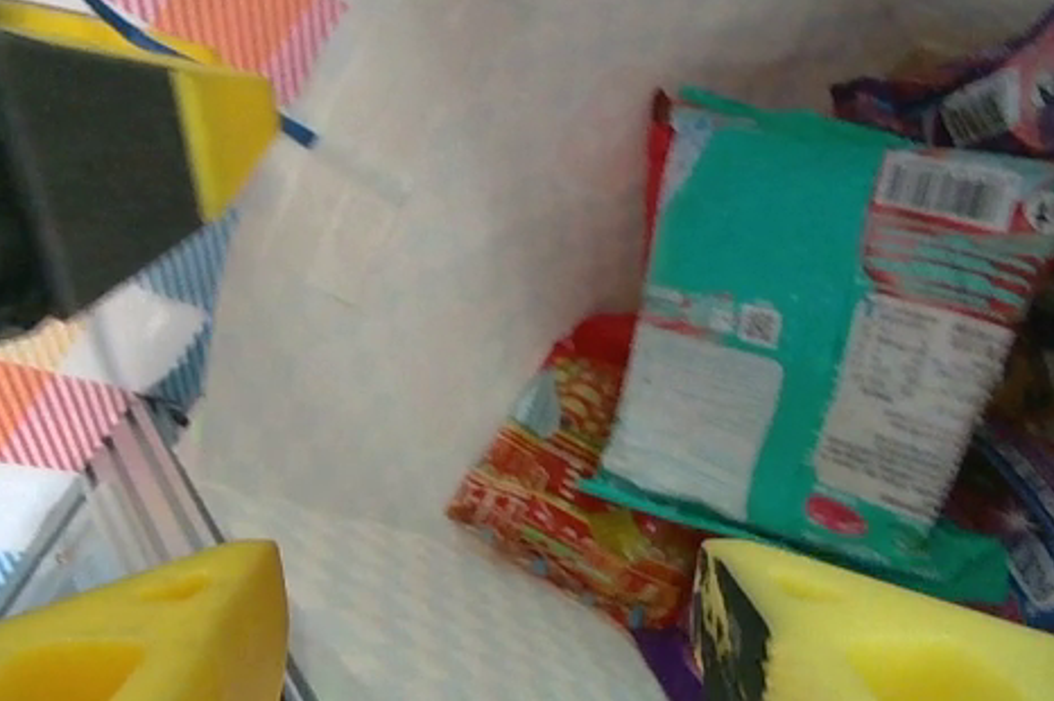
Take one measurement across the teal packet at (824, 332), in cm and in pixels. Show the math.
Actual size ≈ 11.2 cm
Edge pixels: (643, 295), (1003, 370)
Size in pixels = √((1003 − 643)² + (370 − 295)²) = 368 px
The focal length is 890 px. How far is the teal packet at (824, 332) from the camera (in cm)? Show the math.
Depth = focal length × actual size / size in pixels = 890 × 11.2 / 368 = 27.1 cm
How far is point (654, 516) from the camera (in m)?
0.34
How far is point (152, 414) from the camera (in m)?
0.71
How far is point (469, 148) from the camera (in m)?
0.31
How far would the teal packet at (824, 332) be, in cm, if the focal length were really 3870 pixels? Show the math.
Depth = focal length × actual size / size in pixels = 3870 × 11.2 / 368 = 117.8 cm
